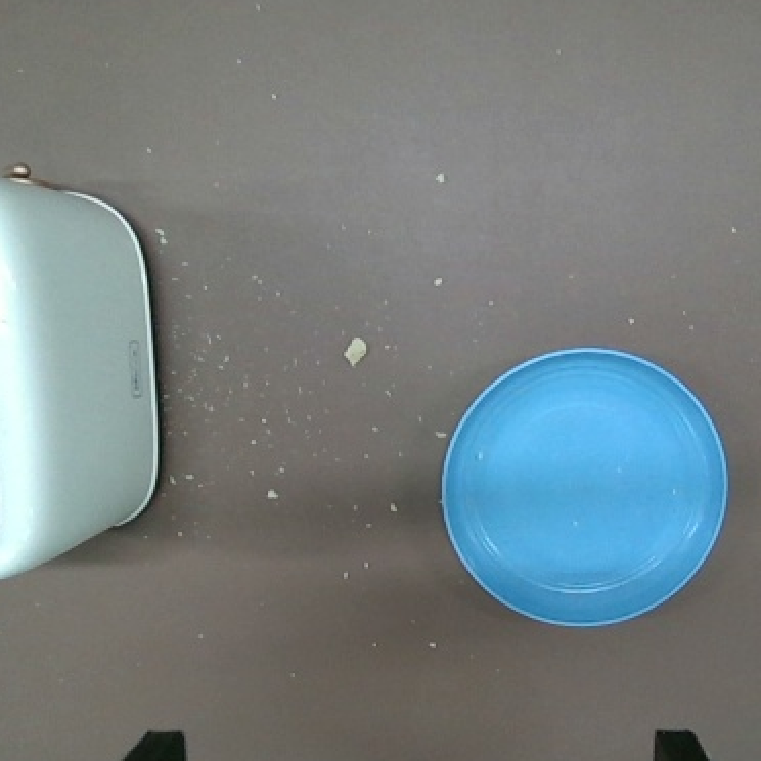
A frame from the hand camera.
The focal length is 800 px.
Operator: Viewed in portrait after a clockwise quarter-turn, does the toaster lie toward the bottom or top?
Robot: top
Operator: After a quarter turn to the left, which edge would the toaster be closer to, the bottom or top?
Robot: bottom
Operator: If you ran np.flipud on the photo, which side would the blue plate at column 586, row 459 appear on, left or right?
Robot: right
